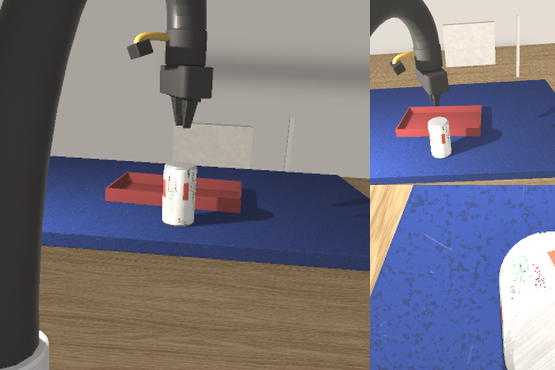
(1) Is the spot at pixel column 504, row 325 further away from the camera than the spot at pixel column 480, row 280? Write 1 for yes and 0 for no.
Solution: 0
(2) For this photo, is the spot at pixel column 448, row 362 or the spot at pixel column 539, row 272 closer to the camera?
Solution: spot at pixel column 539, row 272
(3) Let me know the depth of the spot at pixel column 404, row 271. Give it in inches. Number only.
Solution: 13.2
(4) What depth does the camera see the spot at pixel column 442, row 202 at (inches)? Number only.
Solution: 12.6
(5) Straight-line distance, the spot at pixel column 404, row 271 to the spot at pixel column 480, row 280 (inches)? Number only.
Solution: 2.1
